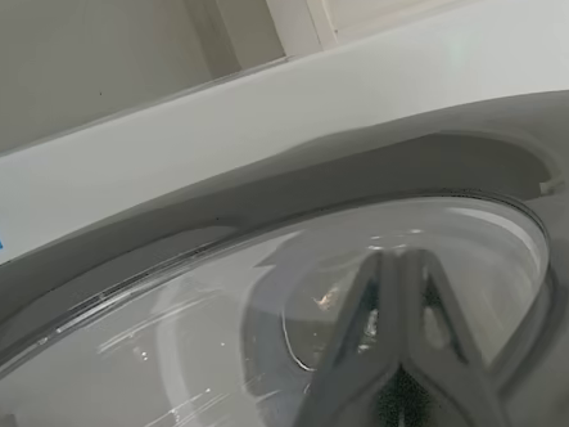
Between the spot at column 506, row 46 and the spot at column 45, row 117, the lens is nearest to the spot at column 506, row 46.
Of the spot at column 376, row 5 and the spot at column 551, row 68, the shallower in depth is the spot at column 551, row 68.
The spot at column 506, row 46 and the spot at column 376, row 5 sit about eighty-two centimetres from each other.
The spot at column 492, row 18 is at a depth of thirty-nine centimetres.
